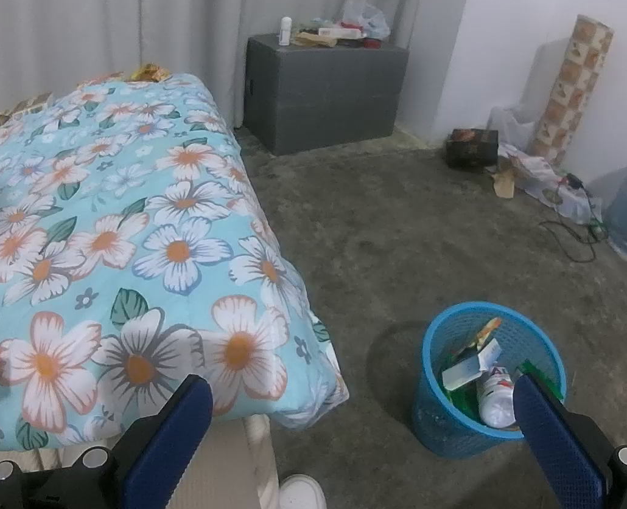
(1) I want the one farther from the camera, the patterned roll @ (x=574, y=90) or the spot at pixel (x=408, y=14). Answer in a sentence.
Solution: Of the patterned roll @ (x=574, y=90) and the spot at pixel (x=408, y=14), the more distant from the viewpoint is the spot at pixel (x=408, y=14).
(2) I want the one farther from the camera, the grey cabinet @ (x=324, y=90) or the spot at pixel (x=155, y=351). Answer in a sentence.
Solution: Of the grey cabinet @ (x=324, y=90) and the spot at pixel (x=155, y=351), the more distant from the viewpoint is the grey cabinet @ (x=324, y=90).
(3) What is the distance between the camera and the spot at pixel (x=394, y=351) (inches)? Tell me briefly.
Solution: The depth of the spot at pixel (x=394, y=351) is 29.5 inches.
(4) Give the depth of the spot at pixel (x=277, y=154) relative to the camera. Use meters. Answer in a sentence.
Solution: The spot at pixel (x=277, y=154) appears at a camera distance of 1.302 meters.
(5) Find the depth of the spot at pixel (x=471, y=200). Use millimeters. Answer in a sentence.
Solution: Seen from the camera, the spot at pixel (x=471, y=200) lies at a depth of 1201 millimeters.
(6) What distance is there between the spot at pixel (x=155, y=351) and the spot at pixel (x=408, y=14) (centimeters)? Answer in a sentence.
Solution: The Euclidean distance from the spot at pixel (x=155, y=351) to the spot at pixel (x=408, y=14) measures 166.3 centimeters.
